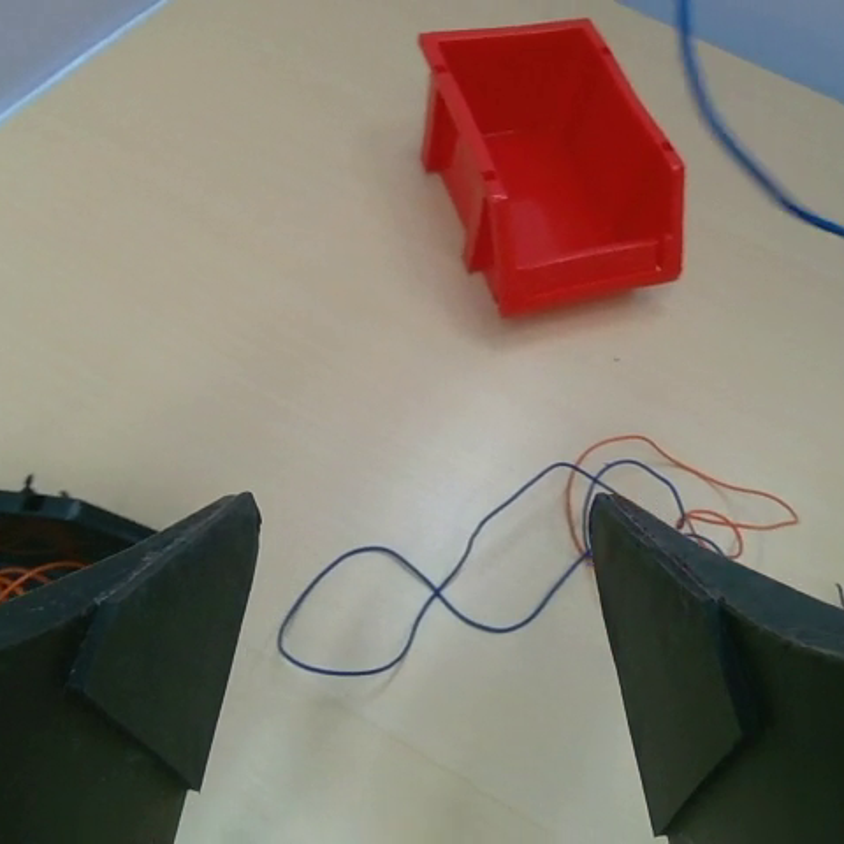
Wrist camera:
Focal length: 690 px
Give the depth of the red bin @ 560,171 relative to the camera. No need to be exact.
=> 49 centimetres
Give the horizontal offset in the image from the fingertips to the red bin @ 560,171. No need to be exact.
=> 9 centimetres to the right
